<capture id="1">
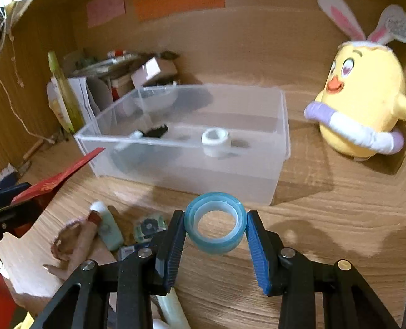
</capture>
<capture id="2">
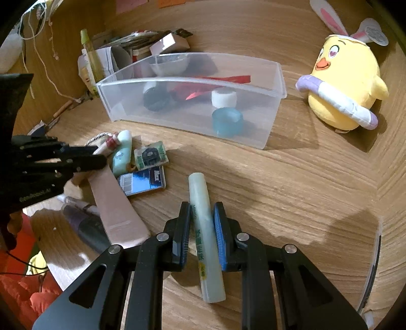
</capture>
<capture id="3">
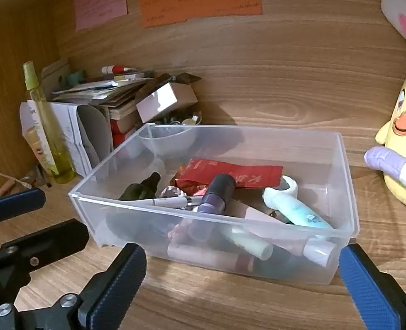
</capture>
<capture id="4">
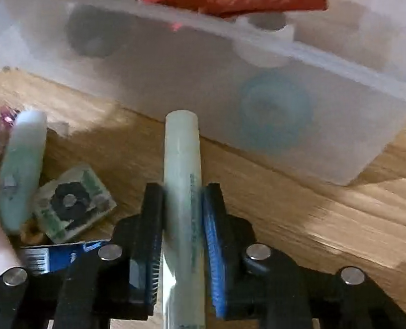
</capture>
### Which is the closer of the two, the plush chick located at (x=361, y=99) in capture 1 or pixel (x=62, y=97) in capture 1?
The plush chick located at (x=361, y=99) in capture 1

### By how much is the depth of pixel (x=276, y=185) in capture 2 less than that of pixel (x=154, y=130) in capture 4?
23 mm

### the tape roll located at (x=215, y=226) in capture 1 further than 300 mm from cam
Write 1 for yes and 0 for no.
0

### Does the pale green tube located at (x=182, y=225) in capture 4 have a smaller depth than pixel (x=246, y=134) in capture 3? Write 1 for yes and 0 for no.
1

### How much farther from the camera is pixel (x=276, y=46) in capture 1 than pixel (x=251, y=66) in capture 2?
65 mm

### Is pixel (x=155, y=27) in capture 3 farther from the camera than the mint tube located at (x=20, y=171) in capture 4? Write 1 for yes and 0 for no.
1

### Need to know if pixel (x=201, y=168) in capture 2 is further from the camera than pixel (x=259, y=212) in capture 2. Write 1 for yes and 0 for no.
1

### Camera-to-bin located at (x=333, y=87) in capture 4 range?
About 97 mm

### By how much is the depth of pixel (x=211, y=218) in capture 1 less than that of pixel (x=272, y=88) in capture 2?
38 mm

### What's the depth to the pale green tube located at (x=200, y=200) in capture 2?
About 117 mm

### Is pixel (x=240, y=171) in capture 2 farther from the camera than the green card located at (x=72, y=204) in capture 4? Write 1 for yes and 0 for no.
1

